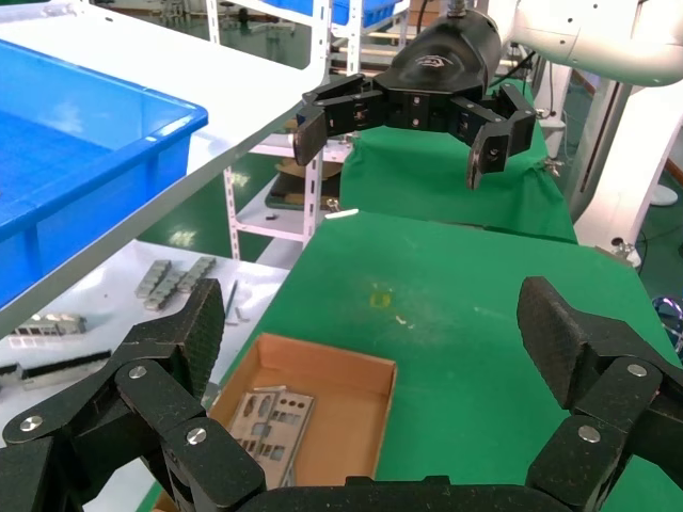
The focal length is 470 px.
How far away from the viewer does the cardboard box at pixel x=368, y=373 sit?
0.569m.

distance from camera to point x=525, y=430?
0.547m.

